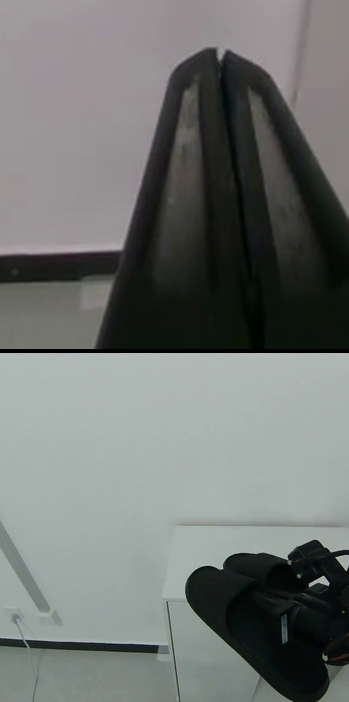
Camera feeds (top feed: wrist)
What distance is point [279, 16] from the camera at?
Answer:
69.2 cm
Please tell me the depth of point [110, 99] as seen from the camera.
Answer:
76.4 cm
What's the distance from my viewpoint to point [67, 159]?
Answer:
83.4 cm
